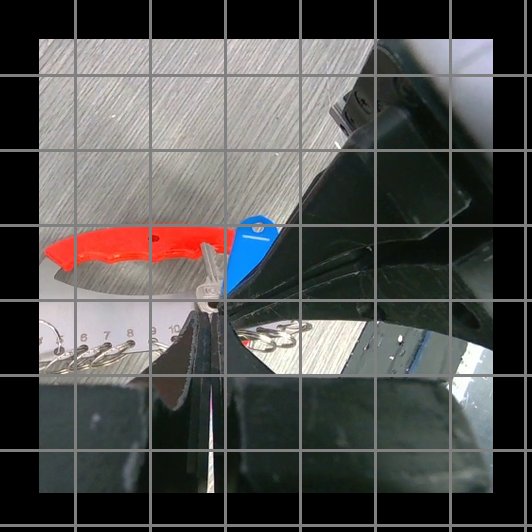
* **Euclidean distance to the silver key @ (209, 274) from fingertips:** 4 cm
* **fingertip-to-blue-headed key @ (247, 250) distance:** 3 cm
